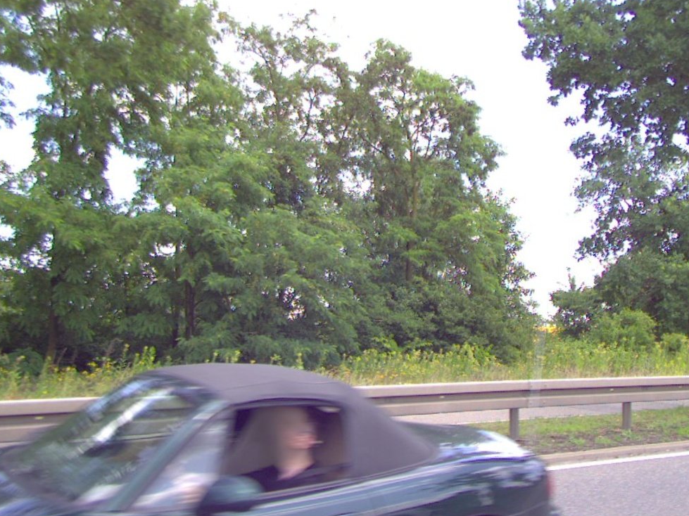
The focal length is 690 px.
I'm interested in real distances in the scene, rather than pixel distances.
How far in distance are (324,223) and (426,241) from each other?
619 centimetres

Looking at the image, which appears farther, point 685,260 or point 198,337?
point 685,260

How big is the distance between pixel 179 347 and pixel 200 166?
17.1 ft

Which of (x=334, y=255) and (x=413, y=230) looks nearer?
(x=334, y=255)

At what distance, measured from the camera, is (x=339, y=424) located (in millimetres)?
4162

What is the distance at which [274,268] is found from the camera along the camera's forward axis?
1851 cm

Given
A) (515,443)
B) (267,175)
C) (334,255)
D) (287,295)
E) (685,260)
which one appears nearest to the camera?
(515,443)

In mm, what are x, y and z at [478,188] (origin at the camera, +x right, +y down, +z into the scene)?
(5035, -2507, 26505)

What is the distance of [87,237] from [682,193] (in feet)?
83.0

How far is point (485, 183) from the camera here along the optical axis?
31.6 metres

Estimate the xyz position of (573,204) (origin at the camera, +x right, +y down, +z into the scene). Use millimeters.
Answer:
(10861, -2390, 33397)

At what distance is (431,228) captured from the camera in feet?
82.2

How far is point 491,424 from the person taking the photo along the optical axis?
137 inches

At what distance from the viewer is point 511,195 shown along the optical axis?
104 ft

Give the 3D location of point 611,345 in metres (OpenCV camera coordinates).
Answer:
(8.33, 2.64, 21.60)

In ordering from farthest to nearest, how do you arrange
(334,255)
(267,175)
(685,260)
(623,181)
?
(623,181), (685,260), (267,175), (334,255)

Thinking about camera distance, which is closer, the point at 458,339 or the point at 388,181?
the point at 458,339

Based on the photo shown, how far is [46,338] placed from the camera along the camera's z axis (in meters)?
19.6

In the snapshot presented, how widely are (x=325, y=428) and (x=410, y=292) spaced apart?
19.0m

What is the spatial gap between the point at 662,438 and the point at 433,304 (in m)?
15.3

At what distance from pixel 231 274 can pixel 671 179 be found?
2252 centimetres

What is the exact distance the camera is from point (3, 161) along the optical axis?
23194mm

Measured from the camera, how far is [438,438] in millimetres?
3956
